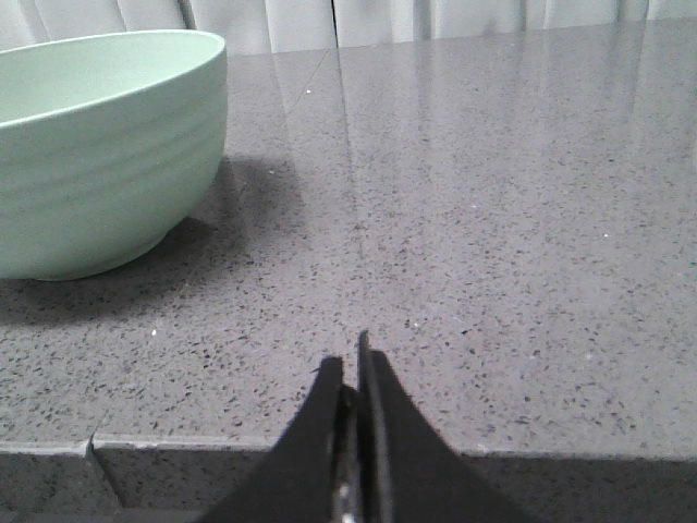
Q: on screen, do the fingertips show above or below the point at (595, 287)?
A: The fingertips appear below the point at (595, 287) in the photo.
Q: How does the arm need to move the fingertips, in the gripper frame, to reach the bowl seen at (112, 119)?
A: 9.4 cm to the left, 4.4 cm up and 11.4 cm forward to get there.
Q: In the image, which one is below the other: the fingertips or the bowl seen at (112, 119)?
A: The fingertips appear below the bowl seen at (112, 119) in the image.
